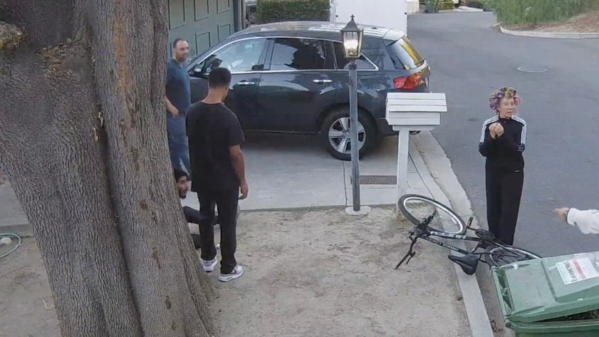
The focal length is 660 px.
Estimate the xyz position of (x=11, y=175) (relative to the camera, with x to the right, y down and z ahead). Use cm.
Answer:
(-163, 4, 372)

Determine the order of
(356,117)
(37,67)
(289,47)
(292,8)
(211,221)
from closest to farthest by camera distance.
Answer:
(37,67) < (211,221) < (356,117) < (289,47) < (292,8)

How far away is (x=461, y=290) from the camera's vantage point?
205 inches

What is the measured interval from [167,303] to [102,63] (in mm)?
1514

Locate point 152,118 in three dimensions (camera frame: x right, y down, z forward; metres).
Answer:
(-0.89, -0.30, 3.99)

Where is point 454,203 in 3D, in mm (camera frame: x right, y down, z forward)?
(1683, 380, 7160)

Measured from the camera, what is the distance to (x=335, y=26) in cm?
902

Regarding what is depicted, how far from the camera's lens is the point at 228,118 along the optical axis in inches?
193

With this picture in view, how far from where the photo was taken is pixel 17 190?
377 centimetres

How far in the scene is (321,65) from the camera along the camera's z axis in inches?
340

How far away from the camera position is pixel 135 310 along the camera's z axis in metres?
4.08

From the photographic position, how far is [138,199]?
3.87 meters

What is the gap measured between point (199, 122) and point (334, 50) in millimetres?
3996

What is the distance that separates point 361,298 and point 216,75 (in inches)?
80.2

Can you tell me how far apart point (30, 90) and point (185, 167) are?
4.05 meters

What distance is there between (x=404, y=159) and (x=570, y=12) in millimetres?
20715

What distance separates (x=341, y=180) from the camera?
25.8ft

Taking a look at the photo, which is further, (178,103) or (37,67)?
(178,103)

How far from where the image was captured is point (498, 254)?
17.5ft

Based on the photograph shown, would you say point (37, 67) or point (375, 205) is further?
point (375, 205)

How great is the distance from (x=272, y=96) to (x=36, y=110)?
5265 mm

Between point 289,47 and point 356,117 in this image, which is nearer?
point 356,117

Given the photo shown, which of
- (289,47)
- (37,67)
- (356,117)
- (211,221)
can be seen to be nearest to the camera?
(37,67)
